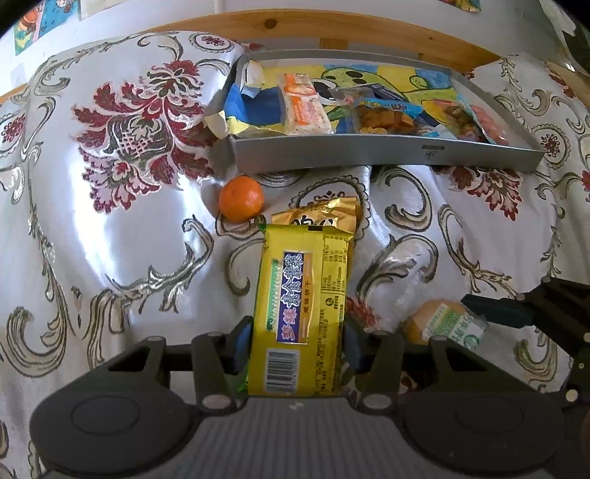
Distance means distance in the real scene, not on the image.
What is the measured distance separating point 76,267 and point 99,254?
2.0cm

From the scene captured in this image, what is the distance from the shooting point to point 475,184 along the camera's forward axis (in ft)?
0.72

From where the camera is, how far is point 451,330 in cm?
14.5

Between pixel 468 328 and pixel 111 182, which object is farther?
pixel 111 182

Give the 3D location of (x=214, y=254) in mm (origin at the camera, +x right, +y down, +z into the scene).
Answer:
(-58, -1, 183)

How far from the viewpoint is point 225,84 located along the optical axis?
25.7cm

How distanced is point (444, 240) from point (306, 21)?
403mm

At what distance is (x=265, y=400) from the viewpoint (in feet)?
0.20

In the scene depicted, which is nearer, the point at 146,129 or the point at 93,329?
the point at 93,329

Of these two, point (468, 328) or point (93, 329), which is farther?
point (468, 328)

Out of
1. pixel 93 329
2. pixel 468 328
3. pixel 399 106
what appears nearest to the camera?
pixel 93 329

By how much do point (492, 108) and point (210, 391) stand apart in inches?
17.84

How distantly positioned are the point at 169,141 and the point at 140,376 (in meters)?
0.21

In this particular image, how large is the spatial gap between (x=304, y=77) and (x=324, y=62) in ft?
0.42

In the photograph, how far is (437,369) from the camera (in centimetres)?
7.0

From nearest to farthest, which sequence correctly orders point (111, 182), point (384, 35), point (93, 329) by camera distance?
point (93, 329) → point (111, 182) → point (384, 35)

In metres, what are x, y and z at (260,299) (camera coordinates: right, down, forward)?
(-0.020, 0.024, 0.146)

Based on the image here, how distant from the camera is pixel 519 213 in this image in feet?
0.69

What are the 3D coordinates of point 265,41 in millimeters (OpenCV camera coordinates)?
(-53, -353, 345)

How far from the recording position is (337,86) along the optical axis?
1.033 ft

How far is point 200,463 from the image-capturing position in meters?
0.04

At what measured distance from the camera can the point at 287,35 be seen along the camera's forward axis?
1.114 ft

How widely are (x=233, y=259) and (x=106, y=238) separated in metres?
0.10
